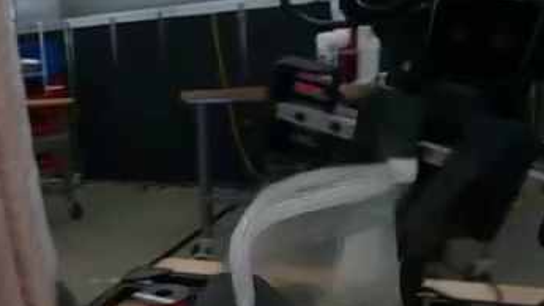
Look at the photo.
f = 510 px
Say the depth of point column 16, row 174. (in metres)
=> About 1.29 m.
For point column 11, row 276 and point column 44, row 267, which is farther from the camera?
=> Point column 44, row 267.
How much distance separates the camera from point column 125, row 242? (in metres)
=> About 3.38 m.
